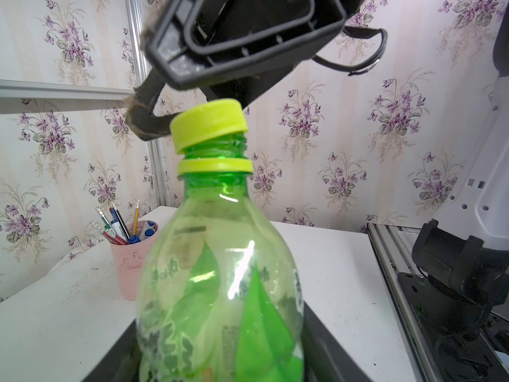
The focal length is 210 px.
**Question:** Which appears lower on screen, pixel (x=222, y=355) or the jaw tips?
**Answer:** pixel (x=222, y=355)

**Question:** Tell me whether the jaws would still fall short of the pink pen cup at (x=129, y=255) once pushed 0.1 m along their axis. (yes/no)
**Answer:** yes

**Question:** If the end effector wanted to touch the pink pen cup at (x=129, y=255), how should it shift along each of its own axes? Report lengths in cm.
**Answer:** 17.2 cm left, 18.3 cm down and 22.7 cm forward

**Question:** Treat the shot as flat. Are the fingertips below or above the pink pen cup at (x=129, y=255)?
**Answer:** below

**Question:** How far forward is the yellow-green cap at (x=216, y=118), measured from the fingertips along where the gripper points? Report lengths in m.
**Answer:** 0.013 m

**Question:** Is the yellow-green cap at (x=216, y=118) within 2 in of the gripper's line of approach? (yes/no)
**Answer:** no

